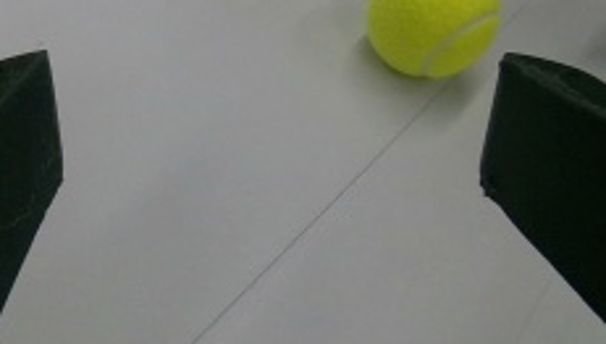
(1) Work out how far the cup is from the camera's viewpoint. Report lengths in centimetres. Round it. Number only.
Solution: not in view
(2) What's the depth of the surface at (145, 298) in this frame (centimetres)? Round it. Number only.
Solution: 21
